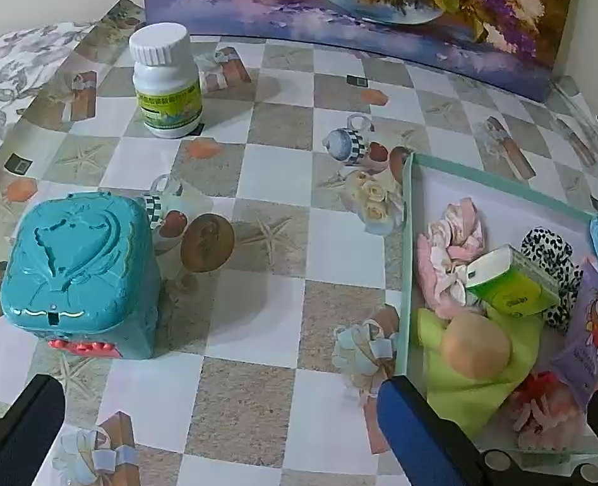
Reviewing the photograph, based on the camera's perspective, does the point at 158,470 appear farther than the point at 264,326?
No

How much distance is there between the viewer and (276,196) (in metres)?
0.323

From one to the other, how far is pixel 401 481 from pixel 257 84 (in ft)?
1.312

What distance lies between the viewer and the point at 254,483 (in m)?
0.201

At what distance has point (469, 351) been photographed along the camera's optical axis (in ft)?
0.734

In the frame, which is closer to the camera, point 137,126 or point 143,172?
point 143,172

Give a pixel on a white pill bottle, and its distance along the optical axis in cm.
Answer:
(165, 89), 29.7 cm

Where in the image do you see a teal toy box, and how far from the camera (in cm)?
[81,272], 17.0 cm

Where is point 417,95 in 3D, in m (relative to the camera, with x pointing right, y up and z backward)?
(0.148, 0.175, -0.429)

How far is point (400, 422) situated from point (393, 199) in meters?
0.260

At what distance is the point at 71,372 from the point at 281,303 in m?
0.157

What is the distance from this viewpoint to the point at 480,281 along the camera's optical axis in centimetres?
25.7

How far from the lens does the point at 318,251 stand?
0.981 ft

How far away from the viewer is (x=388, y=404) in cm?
10.8

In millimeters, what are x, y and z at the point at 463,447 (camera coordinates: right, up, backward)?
(42, -46, -77)

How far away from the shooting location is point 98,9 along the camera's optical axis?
1.637ft

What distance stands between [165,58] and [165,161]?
9.7 centimetres

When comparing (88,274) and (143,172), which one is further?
(143,172)

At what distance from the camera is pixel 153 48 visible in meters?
0.265
